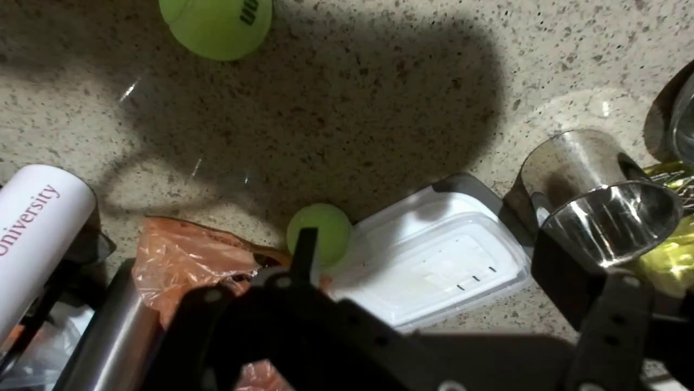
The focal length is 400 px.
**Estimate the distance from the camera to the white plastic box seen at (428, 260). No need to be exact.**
46 centimetres

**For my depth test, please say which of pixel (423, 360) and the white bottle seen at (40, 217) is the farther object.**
The white bottle seen at (40, 217)

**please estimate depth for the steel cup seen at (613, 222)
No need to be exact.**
34 centimetres

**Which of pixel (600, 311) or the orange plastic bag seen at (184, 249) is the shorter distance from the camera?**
Pixel (600, 311)

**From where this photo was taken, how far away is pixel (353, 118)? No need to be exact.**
35 centimetres

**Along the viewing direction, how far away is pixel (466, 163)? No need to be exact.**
38 centimetres

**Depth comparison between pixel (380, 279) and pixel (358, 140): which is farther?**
Pixel (380, 279)

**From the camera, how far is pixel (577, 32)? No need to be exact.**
29 centimetres

